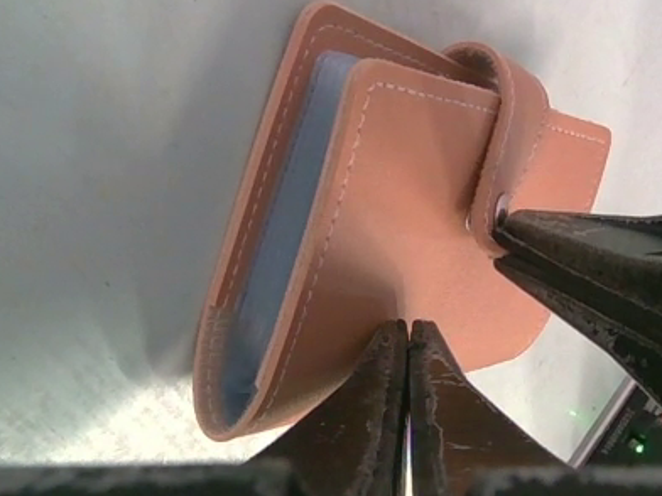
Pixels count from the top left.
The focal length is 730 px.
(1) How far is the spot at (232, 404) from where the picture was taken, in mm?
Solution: around 137 mm
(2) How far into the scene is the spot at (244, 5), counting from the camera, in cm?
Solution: around 11.8 cm
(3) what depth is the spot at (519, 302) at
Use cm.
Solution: around 18.6 cm
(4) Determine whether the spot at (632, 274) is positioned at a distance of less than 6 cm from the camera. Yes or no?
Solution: no
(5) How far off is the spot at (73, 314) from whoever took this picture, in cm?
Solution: around 11.7 cm
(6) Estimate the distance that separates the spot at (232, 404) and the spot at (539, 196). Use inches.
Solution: around 3.3 in
